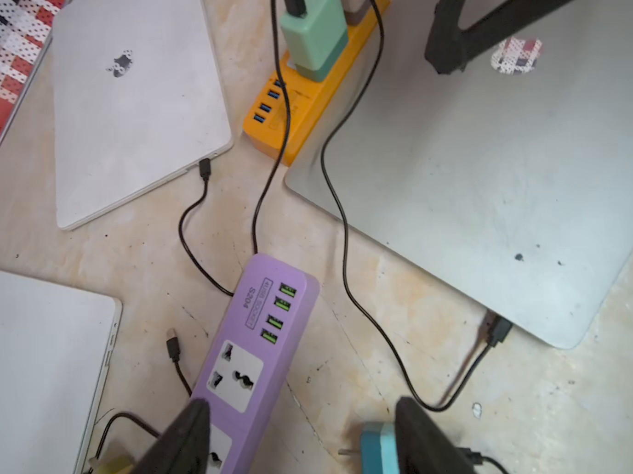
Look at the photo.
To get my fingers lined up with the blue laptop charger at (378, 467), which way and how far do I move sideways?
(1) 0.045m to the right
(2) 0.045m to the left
1
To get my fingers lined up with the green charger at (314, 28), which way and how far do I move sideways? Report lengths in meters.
0.011m to the right.
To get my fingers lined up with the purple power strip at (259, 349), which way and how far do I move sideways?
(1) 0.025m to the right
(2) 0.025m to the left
2
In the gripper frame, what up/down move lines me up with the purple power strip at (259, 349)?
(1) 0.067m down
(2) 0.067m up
1
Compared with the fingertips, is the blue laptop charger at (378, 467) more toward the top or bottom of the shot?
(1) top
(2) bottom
2
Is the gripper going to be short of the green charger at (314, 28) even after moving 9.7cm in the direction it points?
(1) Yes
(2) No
1
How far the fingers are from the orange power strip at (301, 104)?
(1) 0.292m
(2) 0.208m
2
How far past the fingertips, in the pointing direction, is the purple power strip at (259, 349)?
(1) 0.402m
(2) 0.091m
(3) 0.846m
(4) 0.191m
2
